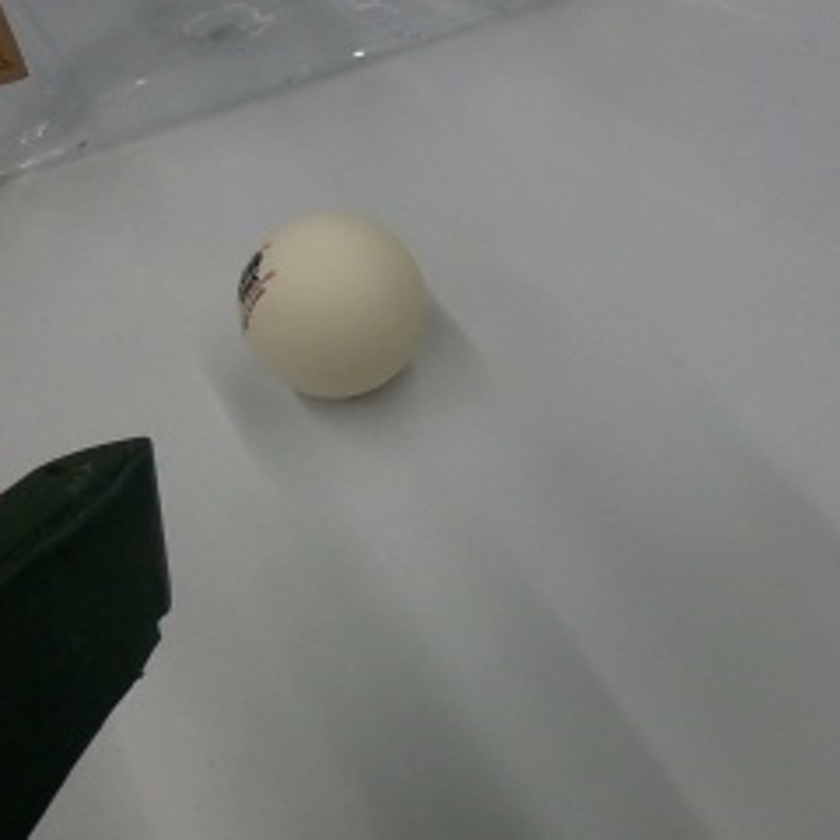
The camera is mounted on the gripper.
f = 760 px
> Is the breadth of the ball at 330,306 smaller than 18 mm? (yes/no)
No.
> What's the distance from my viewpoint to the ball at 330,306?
0.148 m.
